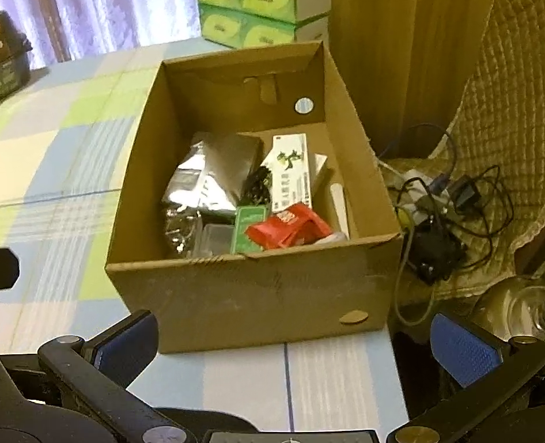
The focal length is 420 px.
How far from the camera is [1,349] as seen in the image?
0.390 meters

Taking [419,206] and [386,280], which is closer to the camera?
[386,280]

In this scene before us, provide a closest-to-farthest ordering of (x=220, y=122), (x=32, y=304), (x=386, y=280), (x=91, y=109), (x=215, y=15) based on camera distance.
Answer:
(x=386, y=280), (x=32, y=304), (x=220, y=122), (x=91, y=109), (x=215, y=15)

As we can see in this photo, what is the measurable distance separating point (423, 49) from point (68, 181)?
2.669 feet

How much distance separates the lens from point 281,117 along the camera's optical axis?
591 mm

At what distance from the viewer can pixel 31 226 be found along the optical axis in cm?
52.0

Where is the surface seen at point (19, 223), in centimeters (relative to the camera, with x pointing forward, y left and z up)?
(52.7, 35.1, -0.5)

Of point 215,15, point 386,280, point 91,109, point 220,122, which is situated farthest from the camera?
point 215,15

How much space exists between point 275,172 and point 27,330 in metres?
0.325

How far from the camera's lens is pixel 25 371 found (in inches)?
3.00

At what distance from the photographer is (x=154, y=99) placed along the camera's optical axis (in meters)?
0.472

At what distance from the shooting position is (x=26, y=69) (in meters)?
0.796

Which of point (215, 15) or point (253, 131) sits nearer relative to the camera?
point (253, 131)

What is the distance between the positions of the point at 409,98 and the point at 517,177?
0.384m

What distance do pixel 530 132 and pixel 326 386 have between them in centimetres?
62.4

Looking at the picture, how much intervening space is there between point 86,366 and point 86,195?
526 millimetres

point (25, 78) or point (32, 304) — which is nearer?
point (32, 304)

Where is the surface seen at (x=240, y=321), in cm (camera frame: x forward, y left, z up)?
(34.8, 2.6, -8.2)

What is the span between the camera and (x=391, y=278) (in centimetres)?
32.1

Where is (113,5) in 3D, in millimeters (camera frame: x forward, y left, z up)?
(1518, 657, 872)

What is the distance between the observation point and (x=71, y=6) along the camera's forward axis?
1.467m

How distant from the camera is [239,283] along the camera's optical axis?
30.9 centimetres

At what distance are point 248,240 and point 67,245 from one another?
24.9 centimetres
